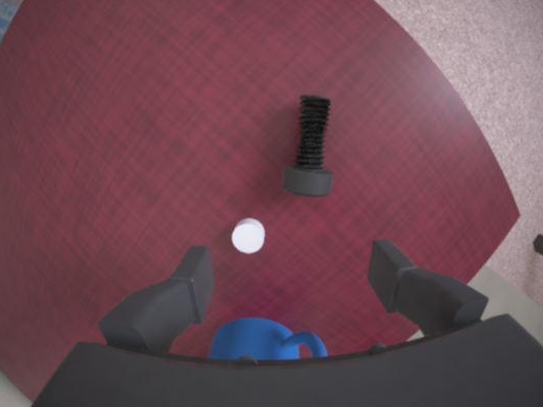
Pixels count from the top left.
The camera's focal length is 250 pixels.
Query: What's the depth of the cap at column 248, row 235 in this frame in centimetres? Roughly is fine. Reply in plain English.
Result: It's roughly 17 cm from the lens.
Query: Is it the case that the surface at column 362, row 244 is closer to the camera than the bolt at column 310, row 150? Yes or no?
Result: no
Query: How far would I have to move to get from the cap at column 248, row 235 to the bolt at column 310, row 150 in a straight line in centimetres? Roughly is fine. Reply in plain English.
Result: Around 7 cm, point to point.
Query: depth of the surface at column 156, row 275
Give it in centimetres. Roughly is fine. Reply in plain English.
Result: About 19 cm.
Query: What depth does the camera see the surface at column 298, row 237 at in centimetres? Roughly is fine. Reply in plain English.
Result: Roughly 18 cm.
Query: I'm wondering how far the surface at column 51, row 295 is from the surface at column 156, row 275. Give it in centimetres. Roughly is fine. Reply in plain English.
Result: My estimate is 19 cm.
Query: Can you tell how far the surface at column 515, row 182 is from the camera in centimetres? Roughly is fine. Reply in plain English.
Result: Its depth is about 107 cm.
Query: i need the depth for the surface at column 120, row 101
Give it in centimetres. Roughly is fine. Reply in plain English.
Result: The camera is 16 cm from the surface at column 120, row 101.
